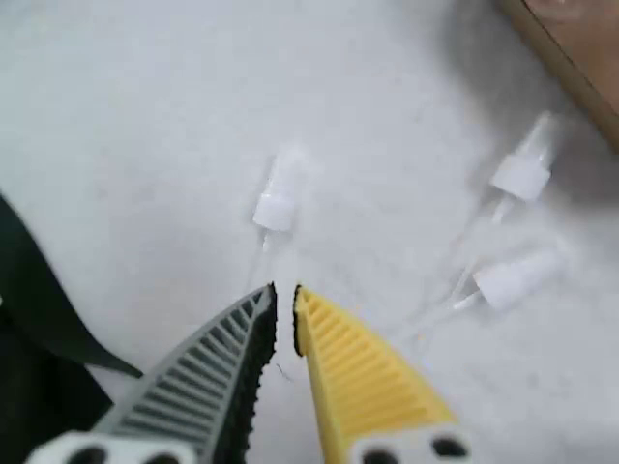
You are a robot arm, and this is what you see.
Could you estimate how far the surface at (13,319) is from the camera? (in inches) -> 12.5 inches.
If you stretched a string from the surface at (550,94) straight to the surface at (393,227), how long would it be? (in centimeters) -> 9.8 centimeters.
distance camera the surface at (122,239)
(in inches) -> 11.2 inches.
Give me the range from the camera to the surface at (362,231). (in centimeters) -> 24.1 centimeters.
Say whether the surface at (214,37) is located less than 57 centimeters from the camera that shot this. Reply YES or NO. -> YES.
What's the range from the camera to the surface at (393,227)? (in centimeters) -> 23.6 centimeters.
